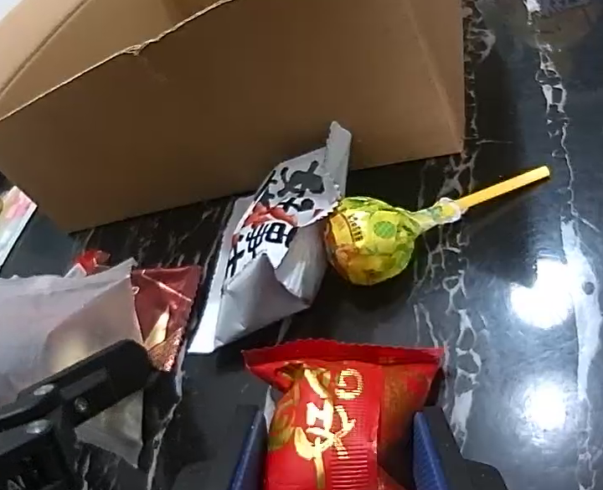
(1) Is point (272, 474) nearer the camera than the yellow-green lollipop at (376, 238), or is it the reverse?
(A) point (272, 474)
(B) the yellow-green lollipop at (376, 238)
Solution: (A) point (272, 474)
(2) which one is more distant point (383, 461) or the white peanut packet at (267, 250)
(A) point (383, 461)
(B) the white peanut packet at (267, 250)
Solution: (B) the white peanut packet at (267, 250)
(3) Point (324, 0) or point (49, 273), which one's closer?
(A) point (49, 273)
(B) point (324, 0)
Solution: (B) point (324, 0)
(4) Please verify whether the lens is less than 4.7 inches from point (379, 312).
(A) Yes
(B) No
Solution: (B) No
(5) Find the real distance, not the image one, between point (379, 312) and the yellow-green lollipop at (376, 238). Report lengths in inches.
Solution: 1 inch
(6) Give the depth of point (82, 363) relative to the camera.
(A) 6 inches
(B) 4 inches
Solution: (A) 6 inches
(7) What is the distance between the camera and point (560, 146)?
(A) 11 inches
(B) 2 inches
(C) 4 inches
(D) 7 inches
Solution: (D) 7 inches
(8) how far is the white peanut packet at (267, 250) from point (560, 146) in real life
(A) 6 inches
(B) 4 inches
Solution: (B) 4 inches
